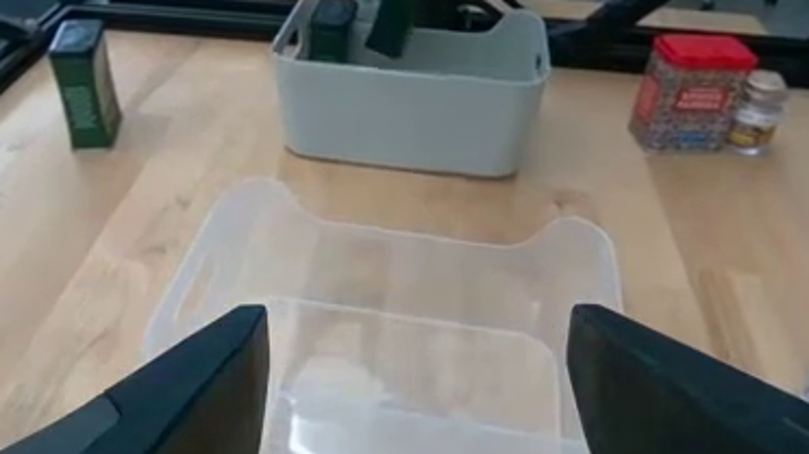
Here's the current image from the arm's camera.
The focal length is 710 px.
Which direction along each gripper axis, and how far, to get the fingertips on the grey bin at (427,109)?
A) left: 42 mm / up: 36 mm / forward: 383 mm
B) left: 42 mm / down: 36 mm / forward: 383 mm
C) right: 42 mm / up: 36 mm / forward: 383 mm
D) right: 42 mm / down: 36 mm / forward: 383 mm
D) right: 42 mm / down: 36 mm / forward: 383 mm
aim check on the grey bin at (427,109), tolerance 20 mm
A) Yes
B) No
B) No
